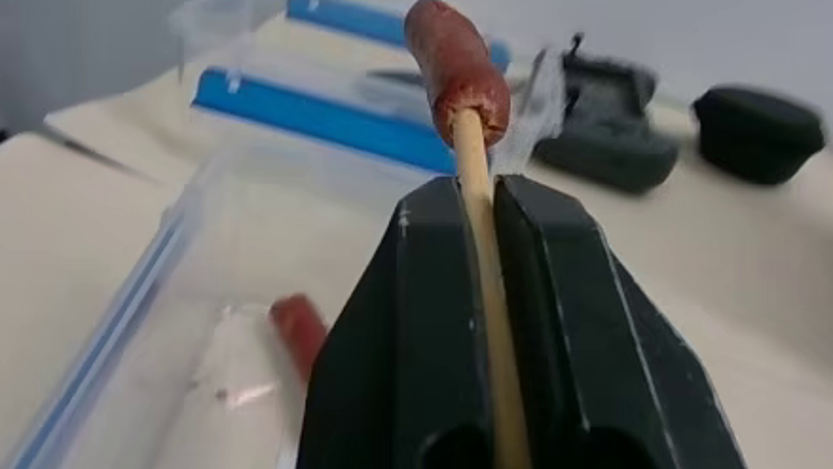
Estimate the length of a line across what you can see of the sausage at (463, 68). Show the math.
Real size: about 1.2 cm
Opposite edges: (426, 82), (490, 59)
Apparent size = sqrt((490 - 426)^2 + (82 - 59)^2) = 68 px
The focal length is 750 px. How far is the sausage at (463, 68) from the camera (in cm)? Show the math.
Distance from the camera = focal length * real size / apparent size = 750 * 1.2 / 68 = 13.2 cm
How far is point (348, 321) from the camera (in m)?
0.070
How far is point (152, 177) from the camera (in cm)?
35.7
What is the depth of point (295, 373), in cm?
26.0
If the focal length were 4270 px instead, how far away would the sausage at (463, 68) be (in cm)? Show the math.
Distance from the camera = focal length * real size / apparent size = 4270 * 1.2 / 68 = 75.4 cm
